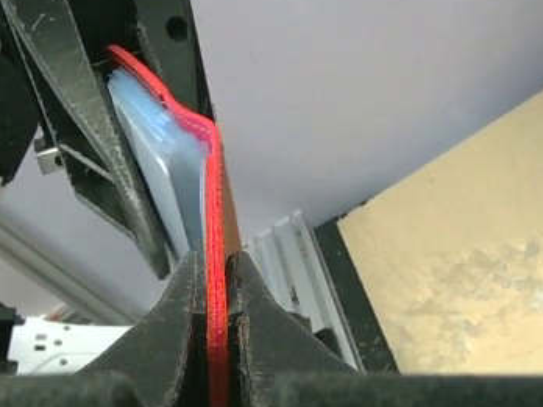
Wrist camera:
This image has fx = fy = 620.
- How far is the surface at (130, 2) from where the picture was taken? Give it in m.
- About 0.217 m from the camera.
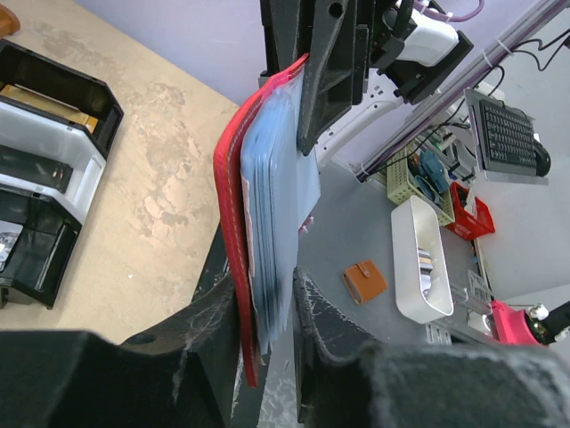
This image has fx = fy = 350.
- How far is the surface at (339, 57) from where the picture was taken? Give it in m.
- About 0.219 m from the camera.
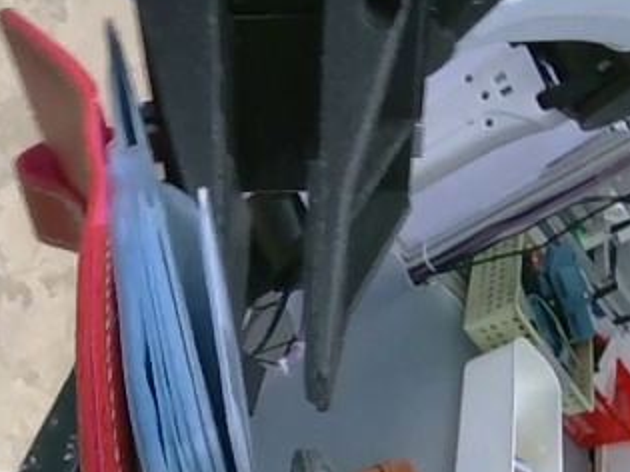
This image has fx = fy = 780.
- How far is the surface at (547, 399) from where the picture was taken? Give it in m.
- About 0.957 m from the camera.
